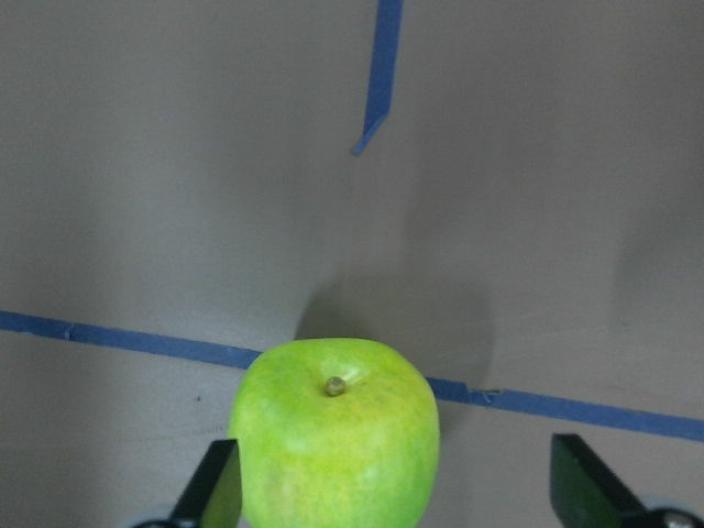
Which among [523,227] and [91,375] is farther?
[91,375]

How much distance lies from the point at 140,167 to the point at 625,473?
0.25m

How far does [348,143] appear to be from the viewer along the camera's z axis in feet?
0.70

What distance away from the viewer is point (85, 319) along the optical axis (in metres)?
0.25

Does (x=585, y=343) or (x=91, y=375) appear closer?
(x=585, y=343)

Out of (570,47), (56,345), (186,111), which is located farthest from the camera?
(56,345)

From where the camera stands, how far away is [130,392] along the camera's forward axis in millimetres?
251

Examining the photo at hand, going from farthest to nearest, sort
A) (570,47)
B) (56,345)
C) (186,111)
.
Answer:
(56,345)
(186,111)
(570,47)

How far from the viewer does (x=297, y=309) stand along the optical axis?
0.23 metres

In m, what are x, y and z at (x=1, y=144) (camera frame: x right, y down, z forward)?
(-0.164, -0.056, 0.237)

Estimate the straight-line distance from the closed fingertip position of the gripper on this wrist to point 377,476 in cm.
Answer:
1.3

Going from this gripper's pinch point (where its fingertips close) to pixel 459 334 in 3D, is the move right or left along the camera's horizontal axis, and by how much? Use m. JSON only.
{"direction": "right", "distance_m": 0.034}

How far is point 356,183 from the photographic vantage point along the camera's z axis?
21.7 centimetres

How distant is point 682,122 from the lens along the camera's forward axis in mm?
196

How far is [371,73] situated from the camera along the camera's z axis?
20.8cm

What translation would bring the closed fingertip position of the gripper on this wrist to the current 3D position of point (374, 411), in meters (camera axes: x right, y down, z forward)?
(-0.005, -0.008, 0.012)

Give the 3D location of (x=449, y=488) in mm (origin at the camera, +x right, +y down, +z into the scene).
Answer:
(44, 104, 237)

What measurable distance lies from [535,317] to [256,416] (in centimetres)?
12.2

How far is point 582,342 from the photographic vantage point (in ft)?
0.71

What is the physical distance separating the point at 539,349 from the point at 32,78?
0.835 ft

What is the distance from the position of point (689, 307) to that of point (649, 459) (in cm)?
6.9

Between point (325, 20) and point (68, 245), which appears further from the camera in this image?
point (68, 245)

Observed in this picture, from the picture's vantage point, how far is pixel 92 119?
228 mm

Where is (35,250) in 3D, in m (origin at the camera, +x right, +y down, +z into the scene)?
(-0.152, -0.007, 0.244)

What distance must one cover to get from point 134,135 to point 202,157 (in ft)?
0.11

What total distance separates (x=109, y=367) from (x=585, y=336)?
0.22 m

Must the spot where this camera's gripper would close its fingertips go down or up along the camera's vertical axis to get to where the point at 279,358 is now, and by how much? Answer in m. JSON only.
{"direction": "up", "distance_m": 0.022}
